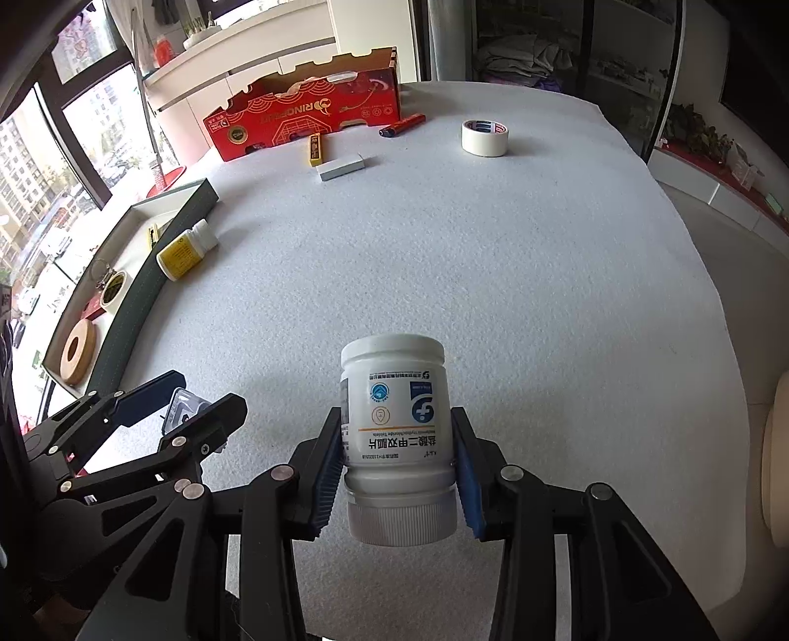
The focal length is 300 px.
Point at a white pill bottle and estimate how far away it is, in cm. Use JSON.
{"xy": [395, 429], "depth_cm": 9.1}
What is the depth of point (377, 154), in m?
0.304
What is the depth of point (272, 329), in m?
0.202
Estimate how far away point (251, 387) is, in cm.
18.2
